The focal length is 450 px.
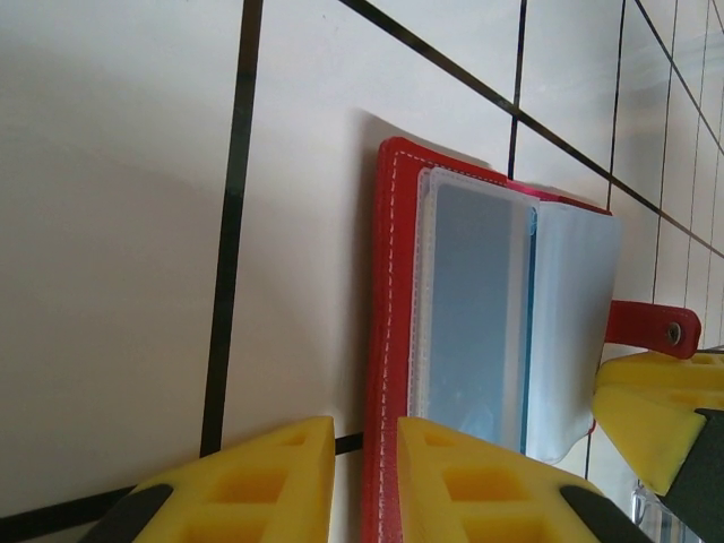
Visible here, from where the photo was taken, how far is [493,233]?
0.414ft

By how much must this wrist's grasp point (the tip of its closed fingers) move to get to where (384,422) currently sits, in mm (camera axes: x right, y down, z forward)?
(4, -1, 7)

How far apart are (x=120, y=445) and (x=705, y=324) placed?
520mm

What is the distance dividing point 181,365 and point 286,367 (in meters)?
0.022

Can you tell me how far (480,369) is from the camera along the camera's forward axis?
4.89 inches

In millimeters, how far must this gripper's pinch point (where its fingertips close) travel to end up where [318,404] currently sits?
13

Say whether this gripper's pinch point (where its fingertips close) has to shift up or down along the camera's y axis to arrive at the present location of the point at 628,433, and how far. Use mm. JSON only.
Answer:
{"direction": "down", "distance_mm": 26}

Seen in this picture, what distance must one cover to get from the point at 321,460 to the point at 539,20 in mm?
165

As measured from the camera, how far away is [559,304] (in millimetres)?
154

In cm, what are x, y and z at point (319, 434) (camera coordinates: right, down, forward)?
(-0.7, 2.9, 8.1)

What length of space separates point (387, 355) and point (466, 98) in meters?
0.080

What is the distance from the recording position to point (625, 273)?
0.798ft

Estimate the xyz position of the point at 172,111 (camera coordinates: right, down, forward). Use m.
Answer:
(-0.031, -0.027, 0.073)

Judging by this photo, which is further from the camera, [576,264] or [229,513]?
[576,264]

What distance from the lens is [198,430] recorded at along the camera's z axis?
0.079 metres

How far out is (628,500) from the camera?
0.272 m

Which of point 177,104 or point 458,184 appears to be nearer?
point 177,104

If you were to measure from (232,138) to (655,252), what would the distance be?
0.976 ft

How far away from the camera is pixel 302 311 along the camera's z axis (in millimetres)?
93

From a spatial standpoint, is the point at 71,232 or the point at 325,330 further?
the point at 325,330

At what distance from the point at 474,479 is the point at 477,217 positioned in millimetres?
70

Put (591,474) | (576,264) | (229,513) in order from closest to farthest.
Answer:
(229,513)
(576,264)
(591,474)

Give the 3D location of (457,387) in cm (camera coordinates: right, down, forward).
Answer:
(2.6, 3.0, 11.8)

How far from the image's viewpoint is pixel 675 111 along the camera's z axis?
306 mm

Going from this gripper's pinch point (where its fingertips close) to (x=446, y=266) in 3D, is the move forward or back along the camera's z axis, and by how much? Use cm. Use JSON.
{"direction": "forward", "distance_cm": 1.8}

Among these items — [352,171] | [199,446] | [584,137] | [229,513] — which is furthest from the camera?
[584,137]

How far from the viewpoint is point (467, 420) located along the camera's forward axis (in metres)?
0.121
